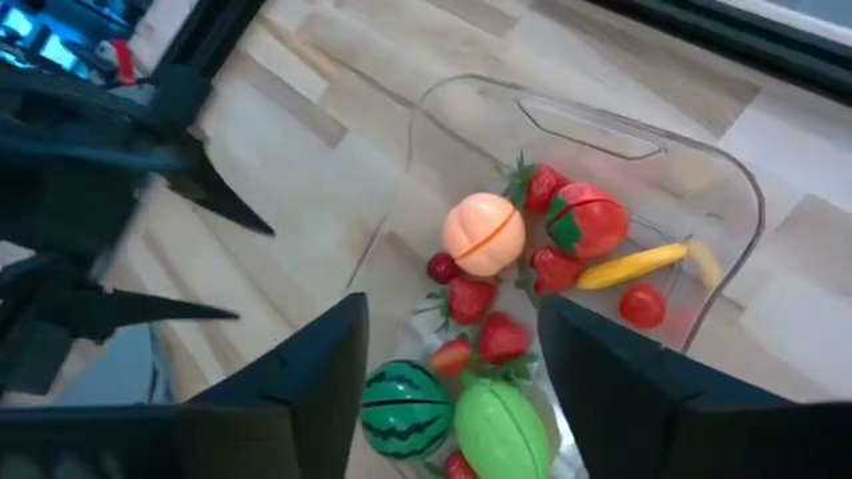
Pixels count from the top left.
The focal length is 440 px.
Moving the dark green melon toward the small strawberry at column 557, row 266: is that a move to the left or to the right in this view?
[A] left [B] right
B
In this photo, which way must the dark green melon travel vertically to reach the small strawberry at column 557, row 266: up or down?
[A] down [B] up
B
